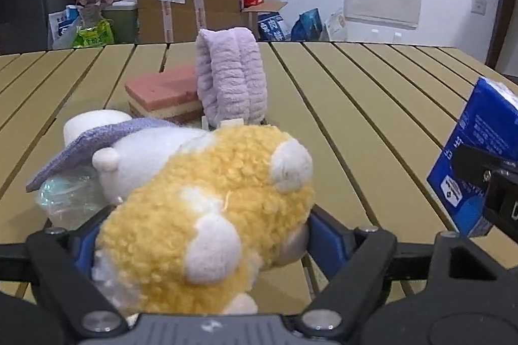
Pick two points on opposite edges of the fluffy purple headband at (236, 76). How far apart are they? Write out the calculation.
Actual size ~ 6.7 cm
Endpoints: (197, 79), (265, 74)
Size in pixels = sqrt((265 - 197)**2 + (79 - 74)**2) = 68 px
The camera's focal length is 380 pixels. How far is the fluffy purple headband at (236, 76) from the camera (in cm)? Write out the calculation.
Distance = focal length * actual size / size in pixels = 380 * 6.7 / 68 = 37.4 cm
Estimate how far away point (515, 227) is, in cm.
10.0
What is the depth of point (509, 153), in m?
0.144
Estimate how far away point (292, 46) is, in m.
0.651
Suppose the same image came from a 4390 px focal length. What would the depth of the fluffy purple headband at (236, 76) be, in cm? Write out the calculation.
Distance = focal length * actual size / size in pixels = 4390 * 6.7 / 68 = 432.5 cm
